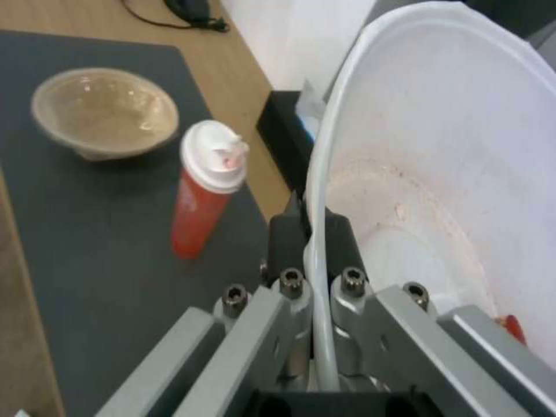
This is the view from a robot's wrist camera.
Would a ruler show the beige pulp bowl as wider than 10 centimeters? Answer yes or no. Yes.
Which is nearer to the camera, would you say: the beige pulp bowl or the red drink cup? The red drink cup.
